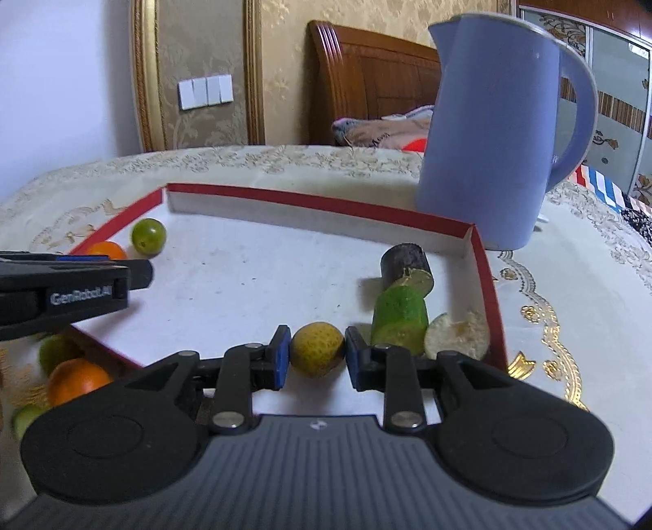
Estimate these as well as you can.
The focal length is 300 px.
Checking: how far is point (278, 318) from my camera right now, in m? 0.20m
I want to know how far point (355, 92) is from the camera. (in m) 1.05m
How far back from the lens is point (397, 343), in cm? 15cm
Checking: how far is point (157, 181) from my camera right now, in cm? 40cm
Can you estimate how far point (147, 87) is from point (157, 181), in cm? 51cm
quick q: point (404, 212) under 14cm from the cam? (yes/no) no
